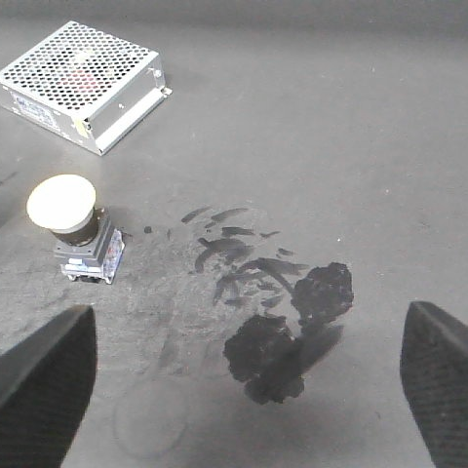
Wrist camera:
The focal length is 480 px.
Question: Find a yellow-capped switch and give the pixel.
Answer: 77,226

